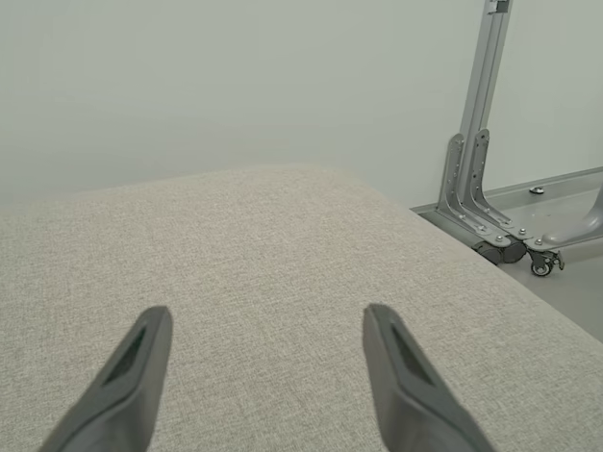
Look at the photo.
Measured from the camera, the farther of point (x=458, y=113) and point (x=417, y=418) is point (x=458, y=113).
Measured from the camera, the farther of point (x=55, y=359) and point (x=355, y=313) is point (x=355, y=313).
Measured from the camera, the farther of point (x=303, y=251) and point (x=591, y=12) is point (x=591, y=12).
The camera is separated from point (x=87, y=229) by 382 mm.
